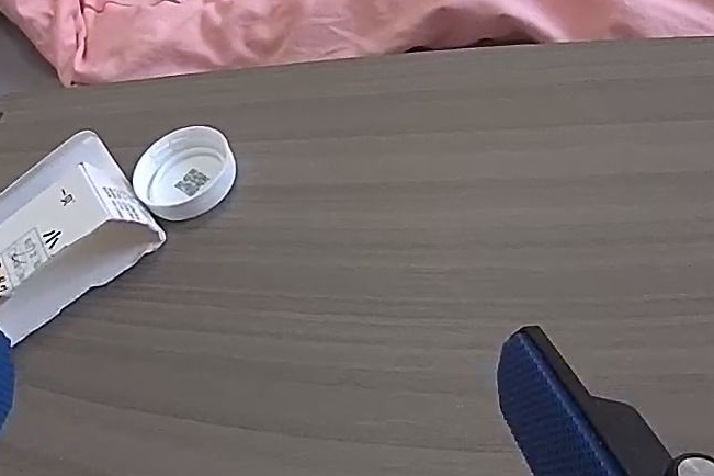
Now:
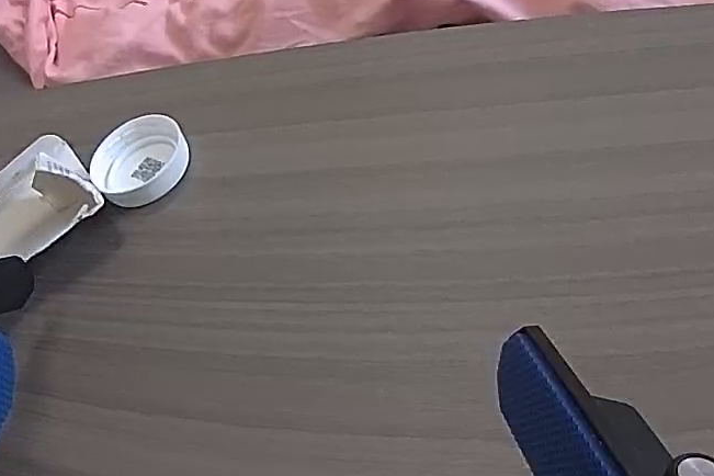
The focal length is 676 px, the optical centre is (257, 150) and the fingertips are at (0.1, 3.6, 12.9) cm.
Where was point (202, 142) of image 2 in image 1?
[244, 151]
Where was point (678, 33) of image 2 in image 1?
out of view
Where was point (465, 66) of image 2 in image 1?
[510, 85]
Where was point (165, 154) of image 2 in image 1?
[211, 168]
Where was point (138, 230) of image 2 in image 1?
[175, 239]
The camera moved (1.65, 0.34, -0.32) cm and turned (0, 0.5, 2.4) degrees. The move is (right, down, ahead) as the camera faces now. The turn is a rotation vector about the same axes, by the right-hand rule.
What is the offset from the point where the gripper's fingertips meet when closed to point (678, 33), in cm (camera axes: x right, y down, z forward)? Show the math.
In image 1: out of view, so can't triangulate
Estimated depth ≈ 21.0 cm
Right of the camera ≈ 15.4 cm
Down from the camera ≈ -4.3 cm
From the fingertips = (right, down, depth) - fingertips = (15.4, -4.3, 21.0) - (0.1, 3.6, 12.9) = (15.3, -7.9, 8.1) cm
Between the fingers? no
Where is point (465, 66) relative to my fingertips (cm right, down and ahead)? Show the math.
In image 1: (510, 85)
Lens distortion: too large to triangulate
Estimated depth ≈ 24.0 cm
Right of the camera ≈ 7.7 cm
Down from the camera ≈ -3.1 cm
From the fingertips = (right, down, depth) - fingertips = (7.7, -3.1, 24.0) - (0.1, 3.6, 12.9) = (7.6, -6.7, 11.1) cm
Between the fingers? no
